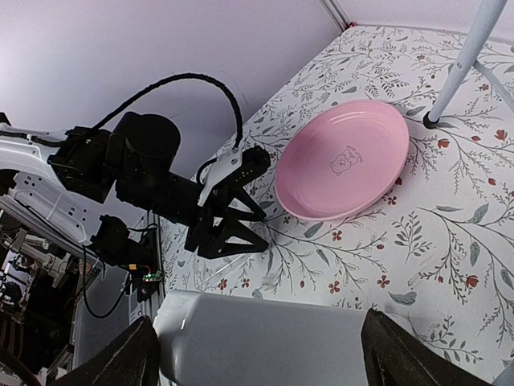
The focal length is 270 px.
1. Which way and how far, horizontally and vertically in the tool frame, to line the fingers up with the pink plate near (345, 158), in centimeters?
Move 11.9 cm to the right and 2.5 cm down.
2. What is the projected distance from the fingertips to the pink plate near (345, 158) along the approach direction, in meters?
0.281 m forward.
